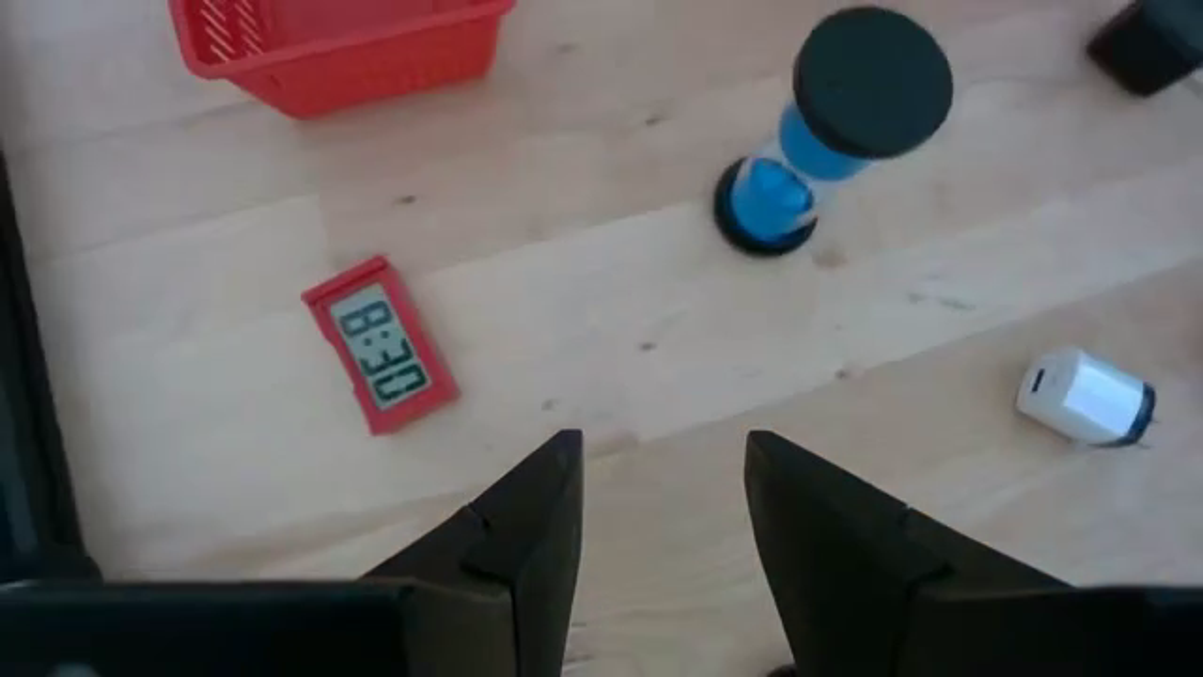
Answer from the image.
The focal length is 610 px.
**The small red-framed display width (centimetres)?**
3.3 cm

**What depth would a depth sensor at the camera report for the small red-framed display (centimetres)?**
24.3 cm

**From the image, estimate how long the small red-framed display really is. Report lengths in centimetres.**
6.5 cm

